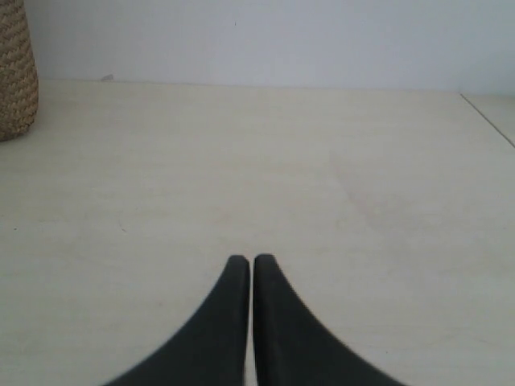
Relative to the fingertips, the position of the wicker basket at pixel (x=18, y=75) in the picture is higher.
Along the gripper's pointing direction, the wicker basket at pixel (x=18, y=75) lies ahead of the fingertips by 35.9 cm.
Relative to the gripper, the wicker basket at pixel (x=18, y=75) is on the left.
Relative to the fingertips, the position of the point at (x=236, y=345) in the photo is lower.
